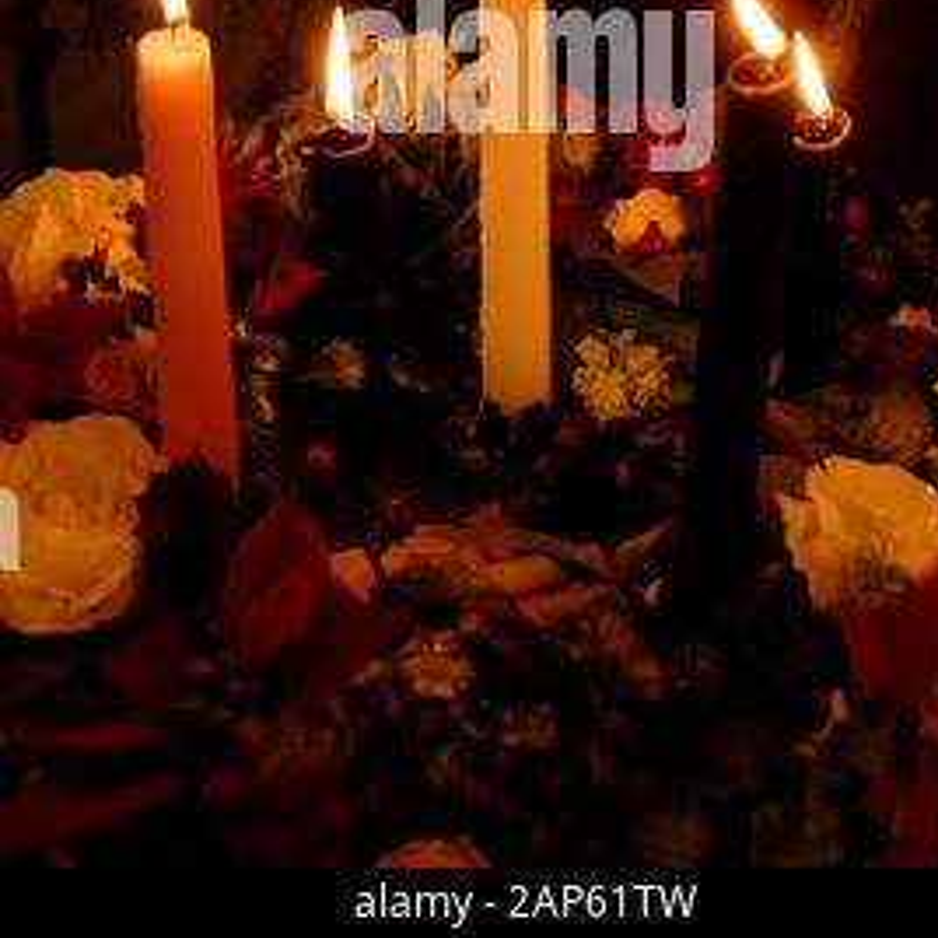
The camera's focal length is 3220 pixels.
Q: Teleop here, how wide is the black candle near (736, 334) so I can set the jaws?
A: 23 mm
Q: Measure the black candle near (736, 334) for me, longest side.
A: 200 mm
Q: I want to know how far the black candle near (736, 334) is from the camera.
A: 1034 mm
